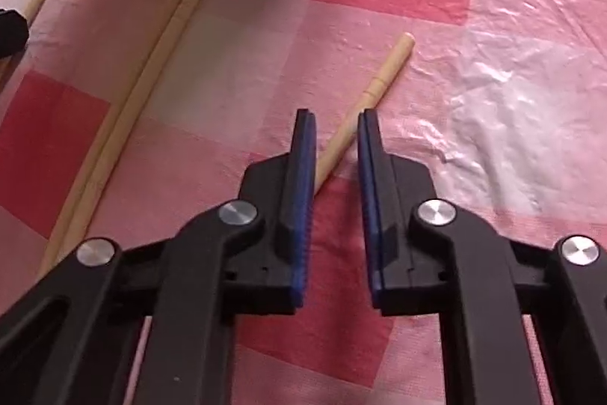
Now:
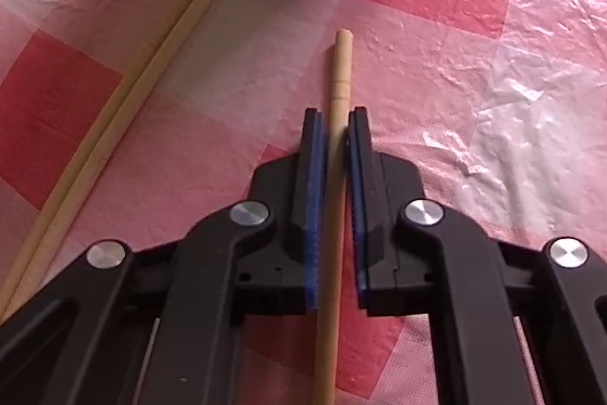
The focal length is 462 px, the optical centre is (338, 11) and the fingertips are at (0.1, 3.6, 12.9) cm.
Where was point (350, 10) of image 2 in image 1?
[318, 15]
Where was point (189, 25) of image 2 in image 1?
[167, 49]
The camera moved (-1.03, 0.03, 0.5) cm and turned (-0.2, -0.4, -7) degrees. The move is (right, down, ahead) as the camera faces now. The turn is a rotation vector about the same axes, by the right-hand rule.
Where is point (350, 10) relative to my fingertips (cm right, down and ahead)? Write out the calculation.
Match in image 1: (318, 15)
Lens distortion: small
With the camera's turn undone = (318, 15) rotated by (0.2, 0.4, 7) degrees = (321, 11)
Parallax in x = 321 - 350 = -29 px
Pixels from centre = 321 - 338 = -17 px
Depth = (focal length * move right - pixels from centre * move ahead) / parallax = (462 * (-1.03) - (-17) * 0.5) / (-29) = (-475.86 - (-8.5)) / (-29) = -467.36 / (-29) = 16.1 cm
Right of the camera = (x - centre x) * depth / focal length = (350 - 338) * 16.1 / 462 = 0.4 cm
Down from the camera = (y - centre y) * depth / focal length = (10 - 11) * 16.1 / 462 = 0.0 cm
From the fingertips = (right, down, depth) - fingertips = (0.4, 0.0, 16.1) - (0.1, 3.6, 12.9) = (0.3, -3.6, 3.2) cm
Would closing now pinch that exact spot? no
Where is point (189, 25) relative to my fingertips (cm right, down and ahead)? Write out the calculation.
Match in image 1: (167, 49)
Lens distortion: too large to triangulate
Depth ≈ 15.4 cm
Right of the camera = (x - centre x) * depth / focal length = (189 - 338) * 15.4 / 462 = -5.0 cm
Down from the camera = (y - centre y) * depth / focal length = (25 - 11) * 15.4 / 462 = 0.5 cm
From the fingertips = (right, down, depth) - fingertips = (-5.0, 0.5, 15.4) - (0.1, 3.6, 12.9) = (-5.1, -3.1, 2.5) cm
Would closing now pinch that exact spot? no
